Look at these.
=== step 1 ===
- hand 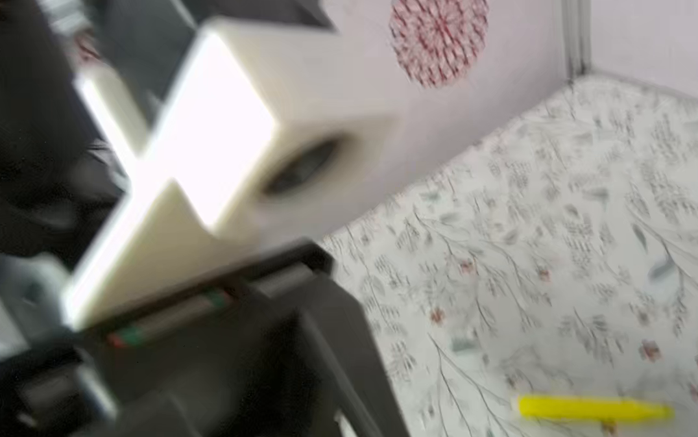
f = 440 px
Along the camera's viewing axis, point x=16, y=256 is 14 cm out.
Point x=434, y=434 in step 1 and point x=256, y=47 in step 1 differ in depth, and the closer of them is point x=256, y=47 in step 1.
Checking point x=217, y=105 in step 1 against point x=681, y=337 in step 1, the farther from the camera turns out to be point x=681, y=337 in step 1.
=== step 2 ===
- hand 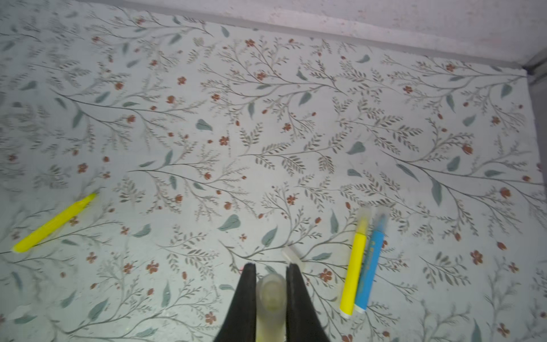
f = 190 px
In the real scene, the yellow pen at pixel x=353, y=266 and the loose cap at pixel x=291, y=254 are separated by 8 cm, point to point.
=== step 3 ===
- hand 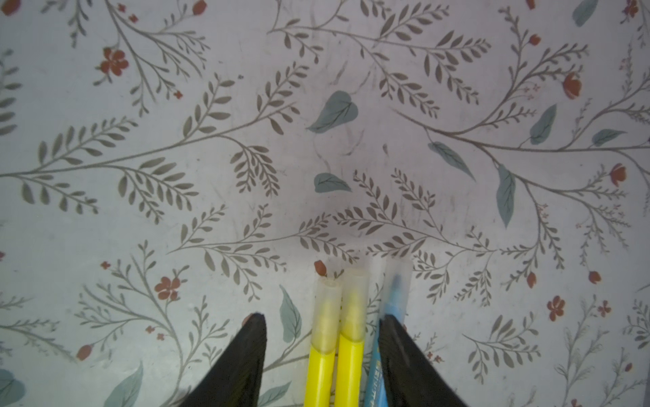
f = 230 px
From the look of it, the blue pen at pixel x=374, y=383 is 14 cm from the camera.
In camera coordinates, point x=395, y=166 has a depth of 14 cm.
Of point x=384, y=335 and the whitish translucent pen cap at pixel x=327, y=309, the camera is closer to point x=384, y=335.
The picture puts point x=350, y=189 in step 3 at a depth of 14 cm.
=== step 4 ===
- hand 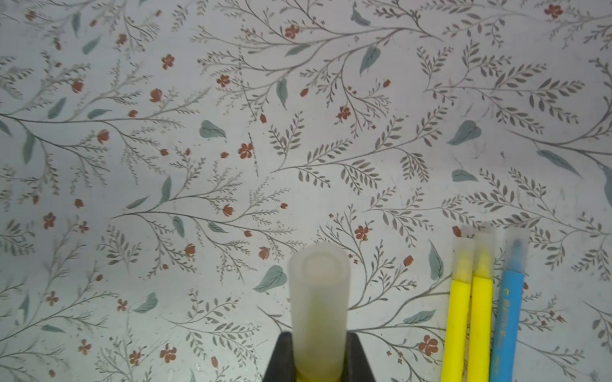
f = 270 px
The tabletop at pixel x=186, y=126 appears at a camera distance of 31 cm.
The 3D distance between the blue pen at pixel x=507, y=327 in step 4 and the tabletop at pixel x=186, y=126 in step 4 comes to 36 cm.
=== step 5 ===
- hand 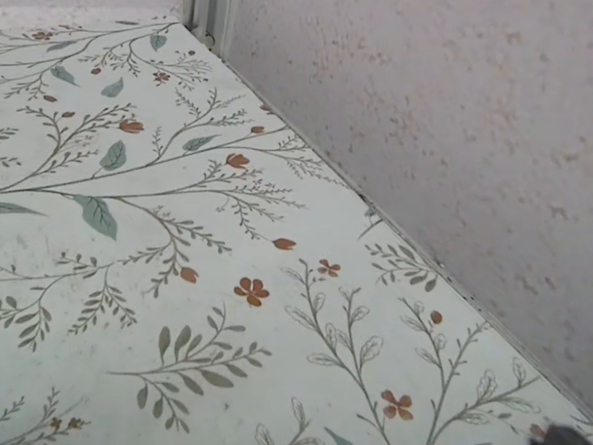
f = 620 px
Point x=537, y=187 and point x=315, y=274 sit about 14 cm from each other.
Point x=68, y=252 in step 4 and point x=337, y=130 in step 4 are 32 cm apart.
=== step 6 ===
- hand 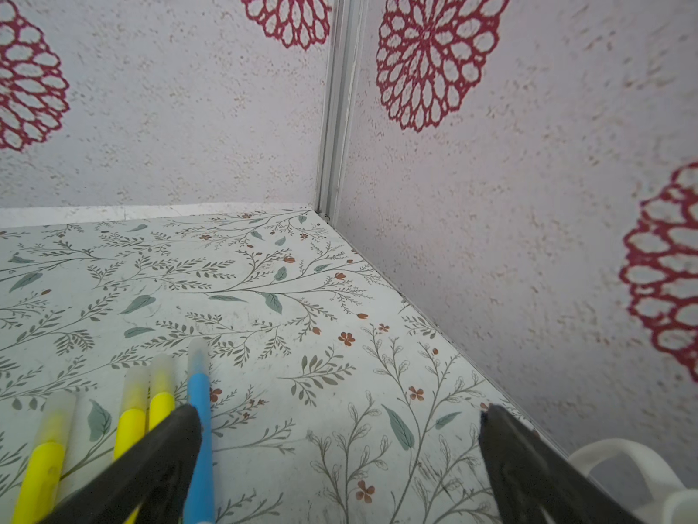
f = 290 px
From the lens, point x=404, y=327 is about 32 cm away.
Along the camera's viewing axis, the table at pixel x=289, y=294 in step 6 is 34 cm out.
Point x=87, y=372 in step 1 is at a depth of 10 cm.
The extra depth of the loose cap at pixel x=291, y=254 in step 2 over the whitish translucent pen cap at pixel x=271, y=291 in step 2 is 19 cm.
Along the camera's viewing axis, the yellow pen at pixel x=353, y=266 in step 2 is 26 cm out.
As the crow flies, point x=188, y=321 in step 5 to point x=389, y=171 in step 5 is 22 cm.
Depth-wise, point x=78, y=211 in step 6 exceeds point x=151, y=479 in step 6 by 35 cm.
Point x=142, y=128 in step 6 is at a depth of 42 cm.
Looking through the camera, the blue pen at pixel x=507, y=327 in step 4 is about 21 cm away.
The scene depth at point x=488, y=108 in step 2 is 32 cm.
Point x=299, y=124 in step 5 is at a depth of 53 cm.
